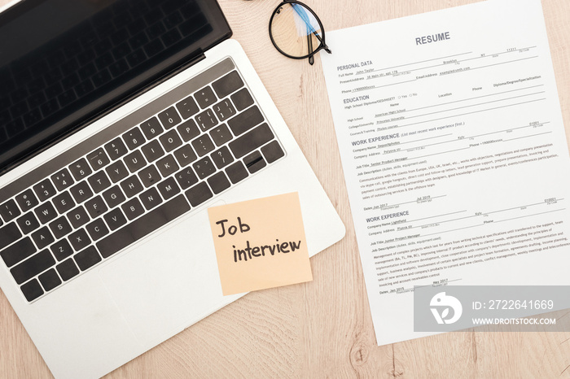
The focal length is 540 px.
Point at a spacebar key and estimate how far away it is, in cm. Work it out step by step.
Pixel: (142, 226)
Edges: (99, 251), (186, 201)
Size in the image = sqrt((186 - 99)**2 + (251 - 201)**2) = 100 px
Actual size ~ 8.8 cm
Depth = focal length * actual size / size in the image = 540 * 8.8 / 100 = 47.5 cm
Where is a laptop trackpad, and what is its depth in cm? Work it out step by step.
Pixel: (168, 280)
Edges: (127, 321), (210, 232)
Size in the image = sqrt((210 - 127)**2 + (321 - 232)**2) = 122 px
Actual size ~ 10.8 cm
Depth = focal length * actual size / size in the image = 540 * 10.8 / 122 = 47.8 cm
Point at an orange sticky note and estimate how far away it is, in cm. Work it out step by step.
Pixel: (260, 243)
Edges: (216, 249), (304, 238)
Size in the image = sqrt((304 - 216)**2 + (249 - 238)**2) = 89 px
Actual size ~ 8.0 cm
Depth = focal length * actual size / size in the image = 540 * 8.0 / 89 = 48.5 cm
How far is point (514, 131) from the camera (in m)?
0.50
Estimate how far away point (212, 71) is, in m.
0.48
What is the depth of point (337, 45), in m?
0.50
